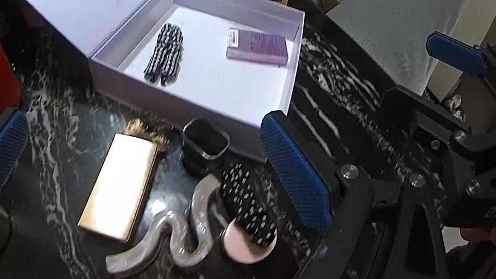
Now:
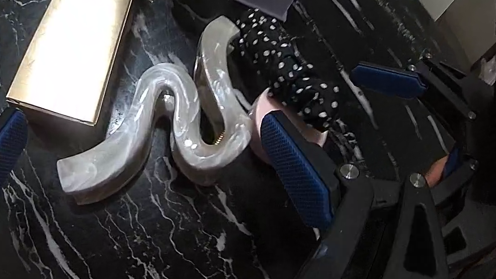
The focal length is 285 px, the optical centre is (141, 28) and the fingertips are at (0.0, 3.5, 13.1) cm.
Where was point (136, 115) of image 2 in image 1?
[149, 237]
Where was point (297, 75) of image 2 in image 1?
[249, 215]
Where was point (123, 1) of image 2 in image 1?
[146, 169]
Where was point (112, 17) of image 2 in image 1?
[138, 182]
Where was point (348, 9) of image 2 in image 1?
[326, 140]
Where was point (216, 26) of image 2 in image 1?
[204, 183]
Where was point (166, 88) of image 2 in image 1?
[167, 223]
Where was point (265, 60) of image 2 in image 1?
[233, 203]
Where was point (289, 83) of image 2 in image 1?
[244, 220]
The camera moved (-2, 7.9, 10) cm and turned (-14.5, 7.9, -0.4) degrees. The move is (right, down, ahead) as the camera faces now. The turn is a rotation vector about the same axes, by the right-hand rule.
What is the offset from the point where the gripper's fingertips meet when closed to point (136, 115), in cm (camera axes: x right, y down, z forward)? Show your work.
Match in image 1: (149, 237)
Lens distortion: too large to triangulate
Estimated depth ≈ 12.1 cm
Right of the camera = (x − centre x) × depth / focal length = (136 − 141) × 12.1 / 285 = -0.2 cm
Down from the camera = (y − centre y) × depth / focal length = (115 − 28) × 12.1 / 285 = 3.7 cm
From the fingertips = (right, down, depth) − fingertips = (-0.2, 3.7, 12.1) − (0.0, 3.5, 13.1) = (-0.2, 0.2, -1.0) cm
If I closed now, would that point be between the fingertips? yes
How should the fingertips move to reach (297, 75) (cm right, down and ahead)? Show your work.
Match in image 1: (249, 215)
Lens distortion: too large to triangulate
Estimated depth ≈ 12.9 cm
Right of the camera ≈ 8.0 cm
Down from the camera ≈ 2.4 cm
From the fingertips = (right, down, depth) − fingertips = (8.0, 2.4, 12.9) − (0.0, 3.5, 13.1) = (8.0, -1.1, -0.2) cm
If I closed now, would that point be between the fingertips? no
